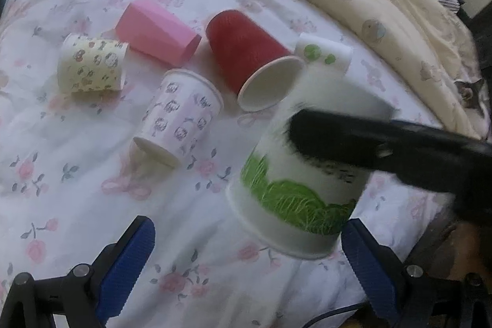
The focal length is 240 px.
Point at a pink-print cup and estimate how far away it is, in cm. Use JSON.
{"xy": [186, 103], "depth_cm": 19.7}
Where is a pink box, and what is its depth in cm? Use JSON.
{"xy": [153, 31], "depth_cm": 23.6}
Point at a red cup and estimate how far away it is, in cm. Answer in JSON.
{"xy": [240, 45], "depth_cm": 24.3}
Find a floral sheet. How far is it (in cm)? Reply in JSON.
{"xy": [216, 306], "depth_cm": 18.3}
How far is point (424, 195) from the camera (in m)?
0.299
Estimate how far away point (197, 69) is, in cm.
29.0
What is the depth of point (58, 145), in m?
0.194
